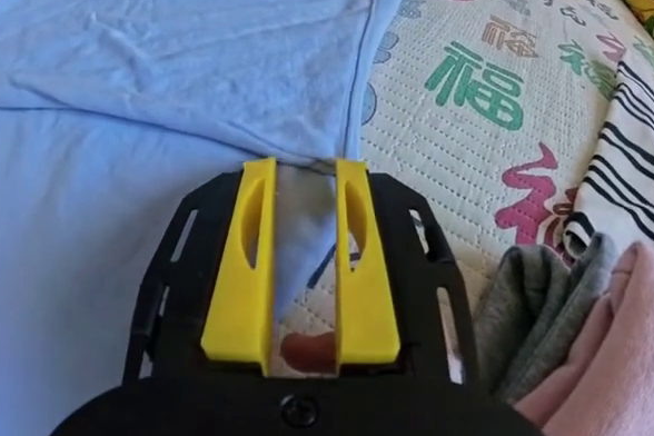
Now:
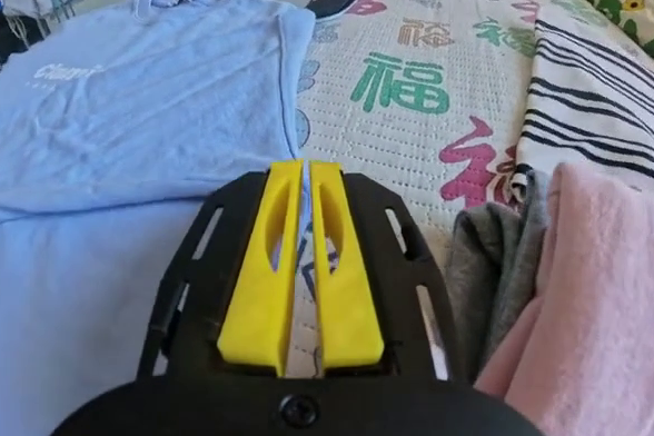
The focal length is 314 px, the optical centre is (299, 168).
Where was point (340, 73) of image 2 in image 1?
[418, 55]
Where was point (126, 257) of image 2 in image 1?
[148, 199]
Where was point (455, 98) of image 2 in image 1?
[529, 118]
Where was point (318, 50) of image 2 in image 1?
[399, 23]
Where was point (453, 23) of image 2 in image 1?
[539, 36]
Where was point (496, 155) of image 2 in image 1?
[556, 192]
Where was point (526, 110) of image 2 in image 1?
[594, 155]
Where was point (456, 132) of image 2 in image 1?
[523, 156]
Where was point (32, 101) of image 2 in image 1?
[80, 5]
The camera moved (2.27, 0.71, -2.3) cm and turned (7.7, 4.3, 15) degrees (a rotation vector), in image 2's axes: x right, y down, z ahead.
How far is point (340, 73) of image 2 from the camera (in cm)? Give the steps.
Match in image 1: (418, 55)
Lens distortion: too large to triangulate
Depth ≈ 32.8 cm
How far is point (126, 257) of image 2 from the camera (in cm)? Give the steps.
Match in image 1: (148, 199)
Lens distortion: too large to triangulate
Depth ≈ 19.0 cm
